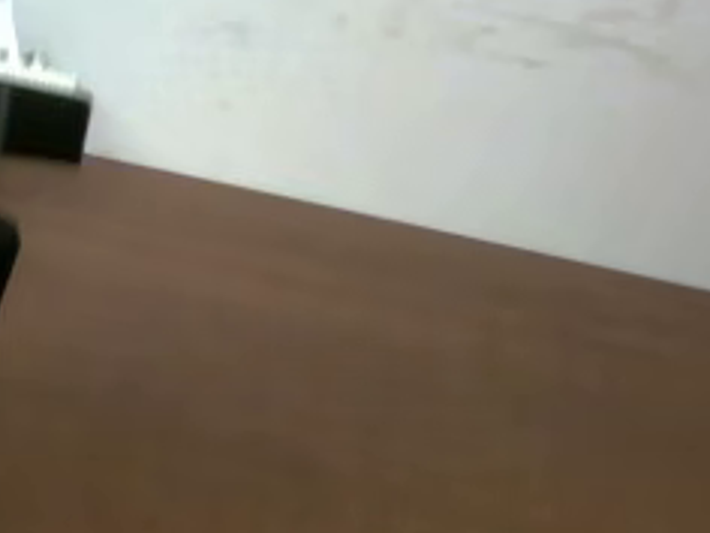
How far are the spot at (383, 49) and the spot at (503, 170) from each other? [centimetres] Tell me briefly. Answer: About 10 centimeters apart.
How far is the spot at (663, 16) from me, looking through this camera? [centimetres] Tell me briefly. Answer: 57 centimeters, roughly.
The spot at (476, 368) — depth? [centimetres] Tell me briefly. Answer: About 50 centimeters.
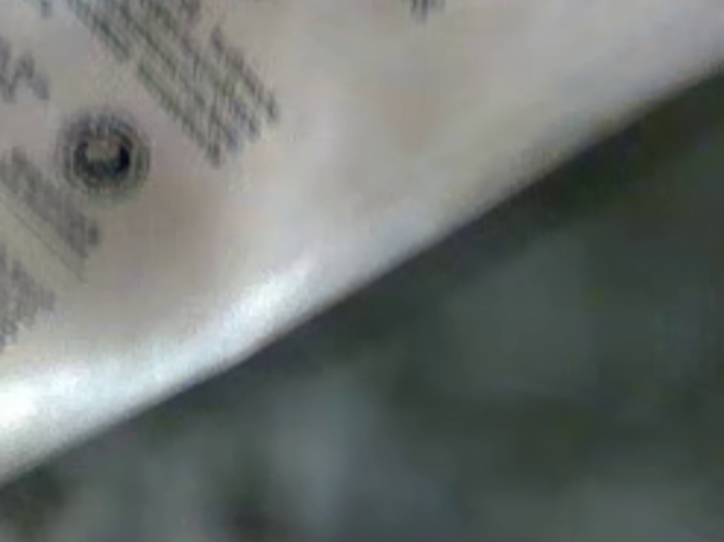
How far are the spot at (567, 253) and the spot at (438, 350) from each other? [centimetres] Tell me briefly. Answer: About 2 centimeters apart.
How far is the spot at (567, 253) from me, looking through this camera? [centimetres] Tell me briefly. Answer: 11 centimeters, roughly.
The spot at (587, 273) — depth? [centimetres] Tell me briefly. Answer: About 11 centimeters.
